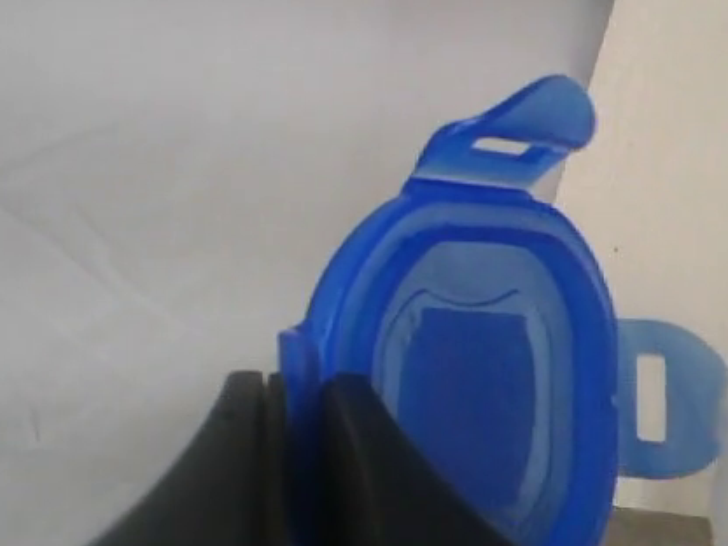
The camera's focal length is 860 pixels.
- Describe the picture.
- A blue plastic lid-like piece with flaps that have slots in them is seen close up against a pale surface, with dark gripper fingers at the bottom edge.
- From the camera, how far is the blue lid at (482, 375) in centimeters? Answer in a sentence.
- The blue lid at (482, 375) sits 16.4 cm from the camera.
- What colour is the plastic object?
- The plastic object is blue.
- Point (399, 135) is how far from the camera in centimeters? Answer in a sentence.
- From the lens, point (399, 135) is about 46.0 cm away.
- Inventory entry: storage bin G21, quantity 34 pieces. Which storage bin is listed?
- Bin G21.
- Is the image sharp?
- No, the image is rather soft and blurry.
- What's the depth to point (291, 315) in centimeters? Answer in a sentence.
- Seen from the camera, point (291, 315) lies at a depth of 46.8 cm.
